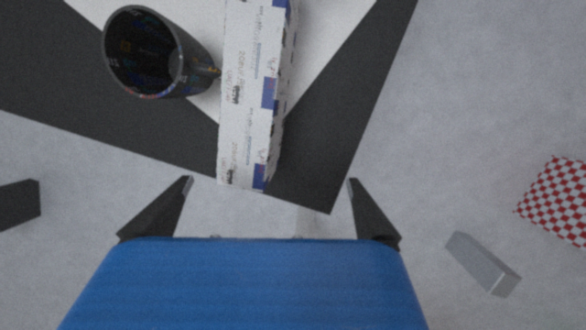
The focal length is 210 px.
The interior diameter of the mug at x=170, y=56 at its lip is 7 centimetres.
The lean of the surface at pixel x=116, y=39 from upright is 1°.
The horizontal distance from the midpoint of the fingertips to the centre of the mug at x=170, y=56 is 15 centimetres.
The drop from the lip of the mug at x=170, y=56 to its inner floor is 8 centimetres.
